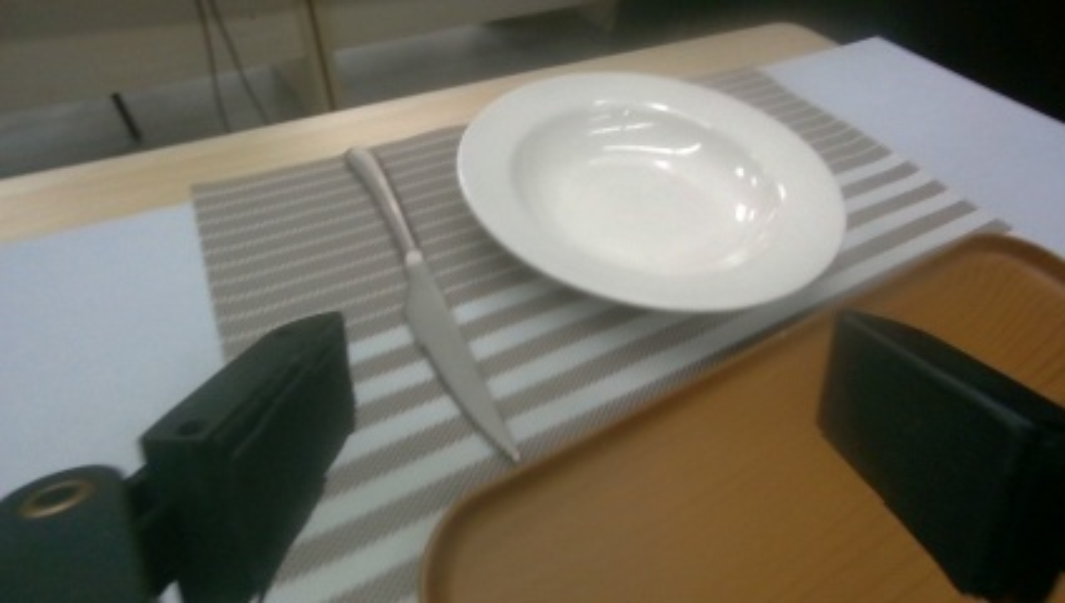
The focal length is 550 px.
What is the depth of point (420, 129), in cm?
40.8
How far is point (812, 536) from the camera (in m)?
0.203
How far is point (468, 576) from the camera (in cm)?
18.6
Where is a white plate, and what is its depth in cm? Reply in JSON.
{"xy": [641, 184], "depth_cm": 33.5}
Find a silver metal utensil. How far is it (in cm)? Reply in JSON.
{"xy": [428, 310], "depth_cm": 26.5}
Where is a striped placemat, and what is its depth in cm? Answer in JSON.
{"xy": [578, 355], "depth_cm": 25.6}
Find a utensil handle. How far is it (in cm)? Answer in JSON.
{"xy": [360, 159], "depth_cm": 33.6}
